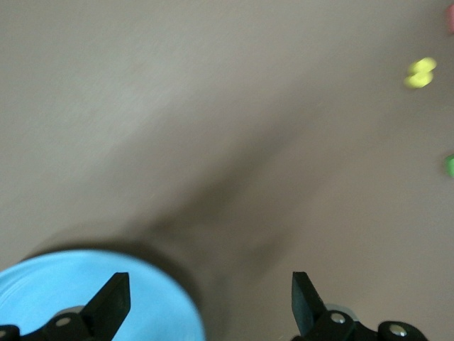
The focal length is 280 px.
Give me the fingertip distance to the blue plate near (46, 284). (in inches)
6.0 inches

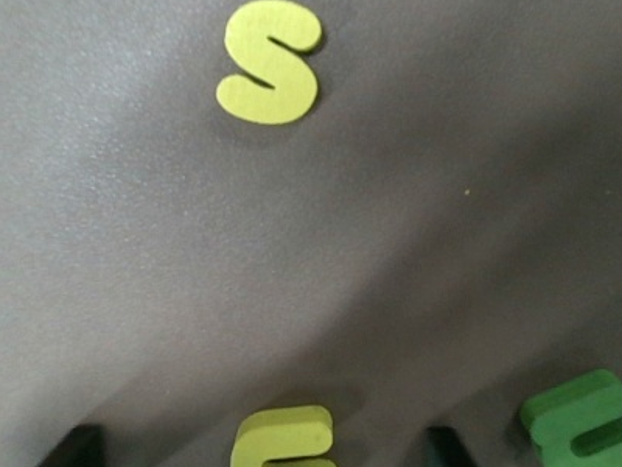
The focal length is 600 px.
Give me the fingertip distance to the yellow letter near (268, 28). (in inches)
4.3 inches

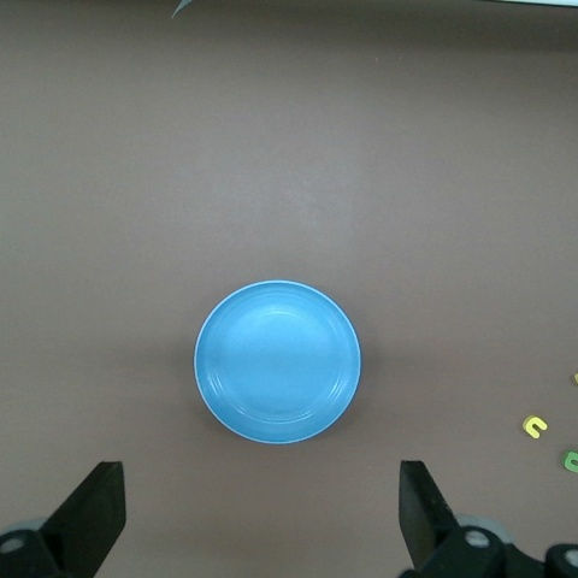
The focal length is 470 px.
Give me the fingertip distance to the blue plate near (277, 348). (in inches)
16.1 inches

